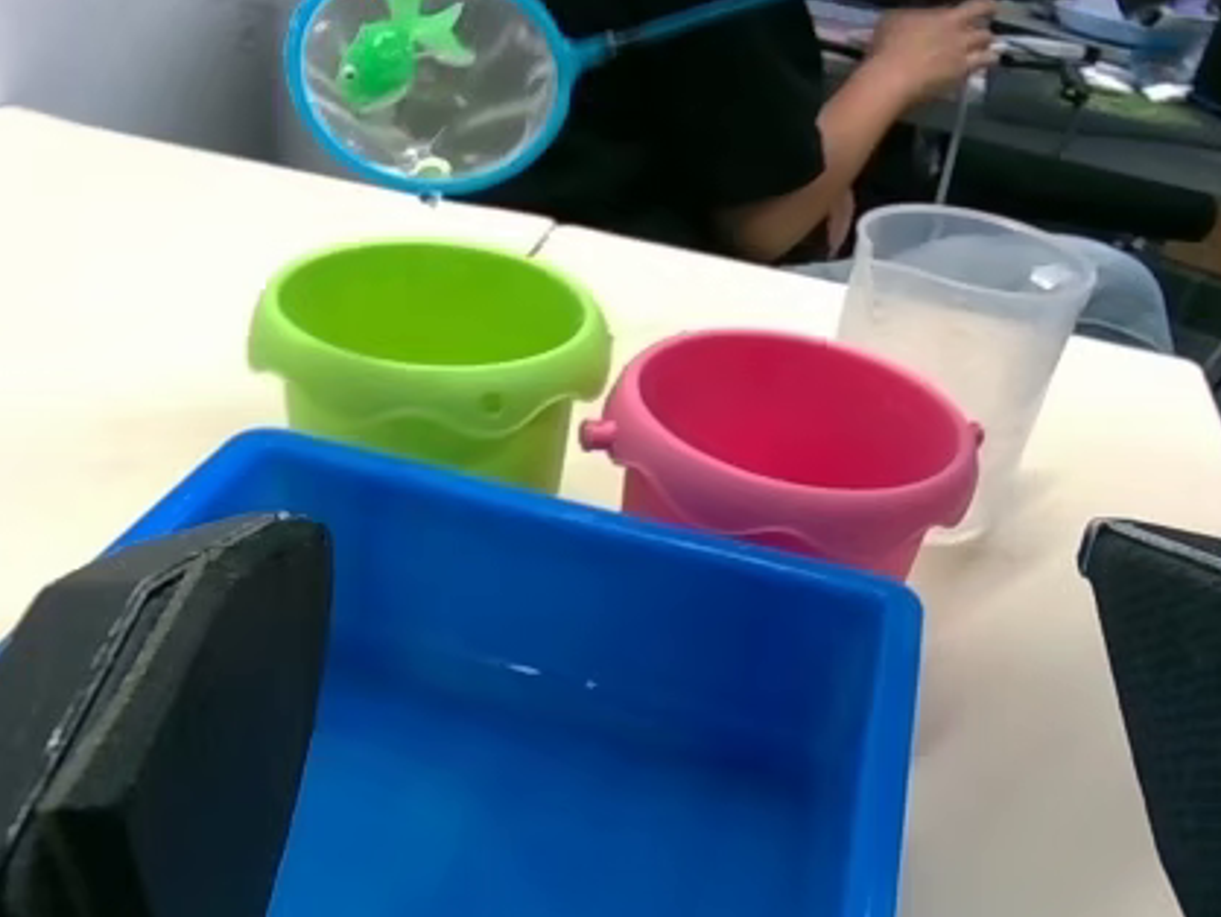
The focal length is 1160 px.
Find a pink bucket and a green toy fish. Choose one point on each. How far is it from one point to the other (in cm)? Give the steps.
Pink bucket: at (793, 442), depth: about 39.1 cm
Green toy fish: at (384, 54), depth: about 31.7 cm
Gap across the image: about 15.7 cm
Depth gap = 39.1 - 31.7 = 7.4 cm
Distance = sqrt(gap across the image^2 + depth gap^2) = sqrt(15.7^2 + 7.4^2) = 17.4 cm
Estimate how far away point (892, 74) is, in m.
1.012
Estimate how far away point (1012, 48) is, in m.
1.215
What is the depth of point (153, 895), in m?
0.061
